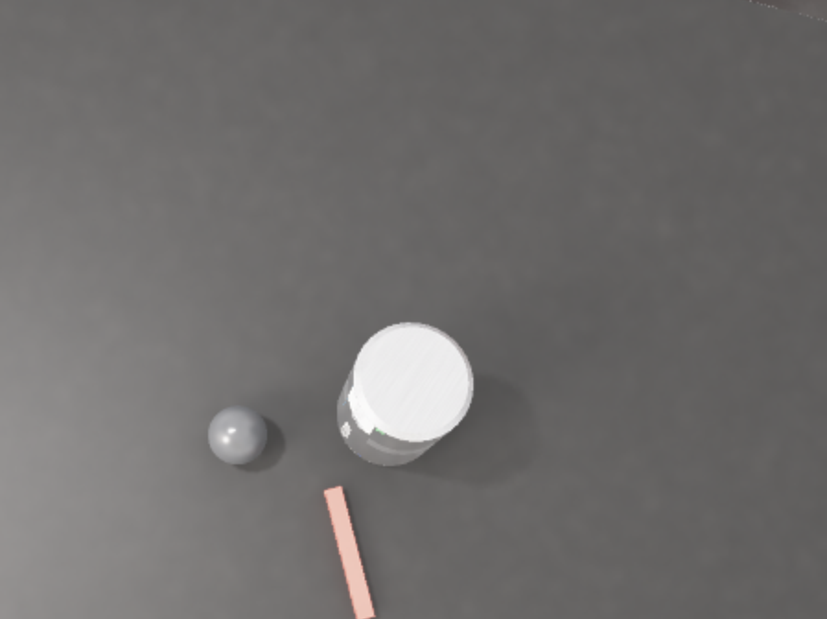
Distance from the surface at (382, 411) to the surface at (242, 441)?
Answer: approximately 110 millimeters
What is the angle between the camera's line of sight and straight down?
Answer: approximately 21°
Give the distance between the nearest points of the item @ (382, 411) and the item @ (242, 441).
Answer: approximately 51 millimeters
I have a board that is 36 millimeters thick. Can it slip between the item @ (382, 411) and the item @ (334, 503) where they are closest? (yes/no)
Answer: no
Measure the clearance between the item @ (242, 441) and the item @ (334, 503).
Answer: approximately 51 millimeters
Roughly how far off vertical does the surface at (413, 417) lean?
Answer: approximately 90°
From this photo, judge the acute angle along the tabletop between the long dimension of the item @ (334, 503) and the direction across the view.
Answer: approximately 74°
